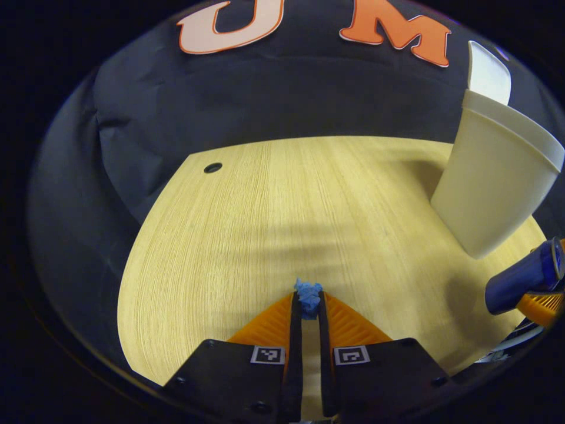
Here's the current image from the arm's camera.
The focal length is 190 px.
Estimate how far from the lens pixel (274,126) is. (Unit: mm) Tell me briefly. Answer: That's 468 mm.
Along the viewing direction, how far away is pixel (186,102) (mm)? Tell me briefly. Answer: Around 369 mm.
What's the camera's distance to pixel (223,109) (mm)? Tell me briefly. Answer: Maybe 408 mm.
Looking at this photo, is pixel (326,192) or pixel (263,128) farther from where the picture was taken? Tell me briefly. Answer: The more distant is pixel (263,128).
